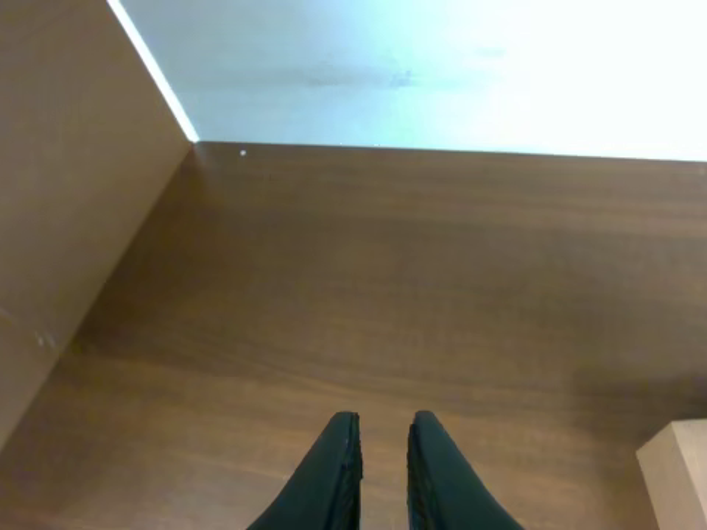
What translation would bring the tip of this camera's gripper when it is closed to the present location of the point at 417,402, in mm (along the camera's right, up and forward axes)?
(65, -120, 434)

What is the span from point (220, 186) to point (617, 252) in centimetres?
60.8

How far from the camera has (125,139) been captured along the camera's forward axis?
29.12 inches

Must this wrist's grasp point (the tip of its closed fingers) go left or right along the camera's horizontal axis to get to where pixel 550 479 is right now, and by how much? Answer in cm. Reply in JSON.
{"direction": "right", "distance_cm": 18.8}

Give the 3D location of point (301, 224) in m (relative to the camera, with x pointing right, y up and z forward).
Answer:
(-0.076, 0.060, 0.720)

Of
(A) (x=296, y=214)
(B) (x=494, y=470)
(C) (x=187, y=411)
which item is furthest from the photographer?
(A) (x=296, y=214)

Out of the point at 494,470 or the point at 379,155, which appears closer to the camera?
the point at 494,470

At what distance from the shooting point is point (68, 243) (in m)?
0.66

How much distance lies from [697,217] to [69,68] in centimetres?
84.7

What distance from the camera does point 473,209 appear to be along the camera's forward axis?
679 mm

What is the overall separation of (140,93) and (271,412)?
1.755 feet

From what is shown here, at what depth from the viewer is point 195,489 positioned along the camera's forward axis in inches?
20.45

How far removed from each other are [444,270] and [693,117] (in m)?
0.40

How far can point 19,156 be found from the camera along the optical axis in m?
0.59

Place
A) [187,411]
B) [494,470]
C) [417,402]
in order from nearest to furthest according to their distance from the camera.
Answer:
[494,470]
[417,402]
[187,411]

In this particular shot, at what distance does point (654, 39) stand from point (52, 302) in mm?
818

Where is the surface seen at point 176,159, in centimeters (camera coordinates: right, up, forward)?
(-30.5, 18.2, 85.1)

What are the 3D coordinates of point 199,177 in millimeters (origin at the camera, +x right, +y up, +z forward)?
(-257, 147, 825)

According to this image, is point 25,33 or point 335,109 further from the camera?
point 335,109

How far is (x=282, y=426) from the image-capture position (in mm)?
543

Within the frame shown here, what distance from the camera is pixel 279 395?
1.855 feet

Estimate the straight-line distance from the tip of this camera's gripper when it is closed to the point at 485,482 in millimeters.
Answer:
435

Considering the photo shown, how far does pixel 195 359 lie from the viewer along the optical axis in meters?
0.62

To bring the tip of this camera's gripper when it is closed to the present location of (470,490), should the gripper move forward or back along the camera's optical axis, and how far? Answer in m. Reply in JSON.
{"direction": "back", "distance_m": 0.034}

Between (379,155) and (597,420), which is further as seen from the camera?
(379,155)

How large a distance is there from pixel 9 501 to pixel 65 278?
10.39 inches

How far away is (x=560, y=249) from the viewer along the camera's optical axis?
0.61 m
